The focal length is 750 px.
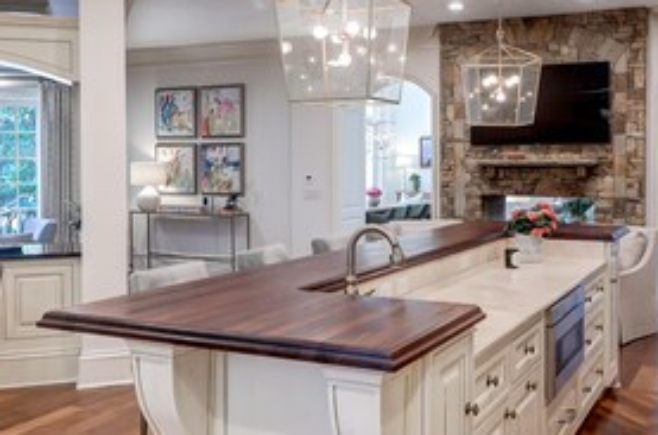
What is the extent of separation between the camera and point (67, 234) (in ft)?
25.9

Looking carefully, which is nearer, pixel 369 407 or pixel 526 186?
pixel 369 407

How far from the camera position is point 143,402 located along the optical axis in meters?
2.14

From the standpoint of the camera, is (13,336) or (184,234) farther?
(184,234)

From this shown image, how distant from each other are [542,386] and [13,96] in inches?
281

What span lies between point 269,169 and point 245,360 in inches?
264

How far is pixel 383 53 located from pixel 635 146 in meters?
4.86

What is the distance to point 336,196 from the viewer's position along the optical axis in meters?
8.35

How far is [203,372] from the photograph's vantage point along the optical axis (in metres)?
2.19

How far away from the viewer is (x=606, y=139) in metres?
7.01

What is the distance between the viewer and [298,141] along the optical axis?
854 centimetres

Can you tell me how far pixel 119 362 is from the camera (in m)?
4.92

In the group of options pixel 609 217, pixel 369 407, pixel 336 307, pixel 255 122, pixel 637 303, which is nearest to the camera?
pixel 369 407

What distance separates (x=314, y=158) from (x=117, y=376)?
4.10 metres

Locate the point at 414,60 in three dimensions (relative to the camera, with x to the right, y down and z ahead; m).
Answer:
(0.93, -1.69, 7.90)

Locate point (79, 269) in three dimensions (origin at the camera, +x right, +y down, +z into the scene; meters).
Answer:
(-1.61, 0.33, 4.97)

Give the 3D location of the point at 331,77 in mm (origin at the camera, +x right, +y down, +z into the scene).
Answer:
(13, -538, 2826)

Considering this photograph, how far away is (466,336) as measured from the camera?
2.19 meters

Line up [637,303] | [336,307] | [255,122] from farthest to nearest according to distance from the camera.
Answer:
[255,122] > [637,303] > [336,307]

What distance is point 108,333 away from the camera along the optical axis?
2.10 m

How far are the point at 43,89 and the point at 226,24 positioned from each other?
7.39ft

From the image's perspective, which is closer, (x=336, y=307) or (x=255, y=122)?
(x=336, y=307)

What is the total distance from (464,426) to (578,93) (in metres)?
5.56
